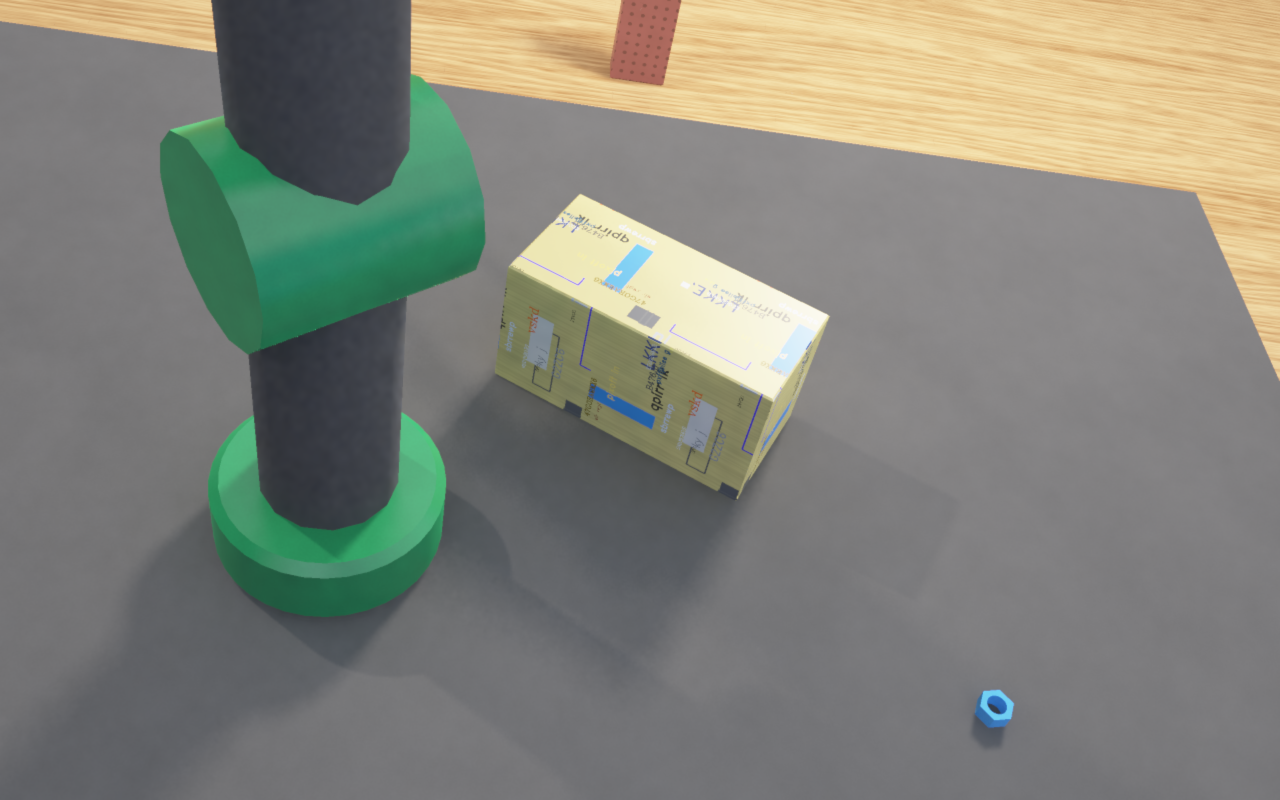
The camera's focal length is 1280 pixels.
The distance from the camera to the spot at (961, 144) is 220.1 cm.
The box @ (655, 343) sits 53.2 cm from the camera.
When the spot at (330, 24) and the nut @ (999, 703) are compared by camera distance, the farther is the nut @ (999, 703).
